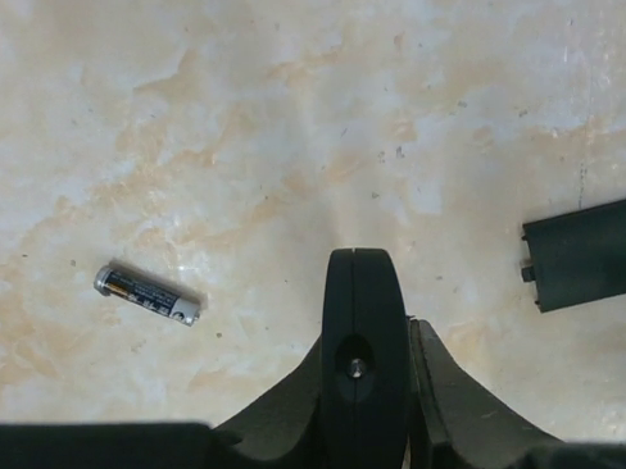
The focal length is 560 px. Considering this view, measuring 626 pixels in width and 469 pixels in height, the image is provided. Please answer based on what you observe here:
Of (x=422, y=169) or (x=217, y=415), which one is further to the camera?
(x=217, y=415)

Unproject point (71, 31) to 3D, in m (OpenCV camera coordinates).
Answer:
(-0.084, -0.071, 0.210)

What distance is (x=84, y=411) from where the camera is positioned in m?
0.272

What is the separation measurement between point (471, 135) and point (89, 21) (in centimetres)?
14.1

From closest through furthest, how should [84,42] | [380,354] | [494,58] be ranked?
[380,354], [494,58], [84,42]

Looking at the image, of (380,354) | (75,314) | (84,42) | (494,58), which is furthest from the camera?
(75,314)

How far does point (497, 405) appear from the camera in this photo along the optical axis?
9.1 centimetres

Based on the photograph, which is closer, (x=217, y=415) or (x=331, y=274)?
(x=331, y=274)

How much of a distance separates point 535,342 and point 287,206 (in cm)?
11.9

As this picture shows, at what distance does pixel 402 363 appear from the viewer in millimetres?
81

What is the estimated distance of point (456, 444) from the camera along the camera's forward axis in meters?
0.074

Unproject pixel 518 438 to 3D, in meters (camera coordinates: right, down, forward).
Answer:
(0.030, 0.030, 0.076)

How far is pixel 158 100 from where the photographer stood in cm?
21.4

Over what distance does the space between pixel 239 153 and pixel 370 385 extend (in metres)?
0.150

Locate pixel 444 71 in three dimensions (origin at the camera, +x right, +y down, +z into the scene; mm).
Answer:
(47, -58, 195)

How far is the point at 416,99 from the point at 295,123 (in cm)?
4.5

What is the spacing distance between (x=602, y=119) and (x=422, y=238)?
0.261 ft

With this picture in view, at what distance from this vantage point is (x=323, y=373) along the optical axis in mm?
82

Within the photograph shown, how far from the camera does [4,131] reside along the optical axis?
0.744ft

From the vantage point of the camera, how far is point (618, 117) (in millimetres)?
190

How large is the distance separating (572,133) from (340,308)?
15.2 centimetres

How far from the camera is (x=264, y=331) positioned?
0.242m

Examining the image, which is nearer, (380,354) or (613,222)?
(380,354)
